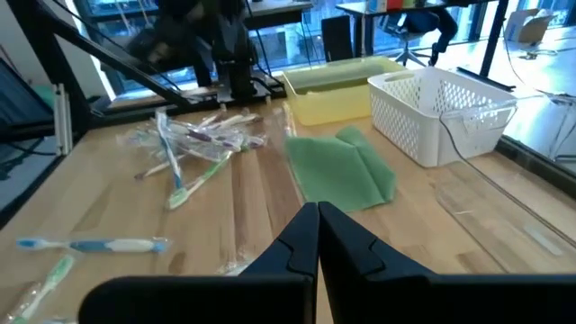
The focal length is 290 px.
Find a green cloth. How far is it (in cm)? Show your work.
Location: (343, 174)
Edge pixels: (296, 179), (385, 162)
Span in the image = √((385 − 296)² + (179 − 162)²) = 91 px
Physical span ≈ 12.6 cm
Distance from the camera = focal length × physical span / span in the image = 290 × 12.6 / 91 = 40.2 cm
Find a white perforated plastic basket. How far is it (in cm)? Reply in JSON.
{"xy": [415, 94], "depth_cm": 55.8}
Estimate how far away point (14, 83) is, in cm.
253.5
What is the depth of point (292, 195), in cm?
40.1
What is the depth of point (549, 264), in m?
0.280
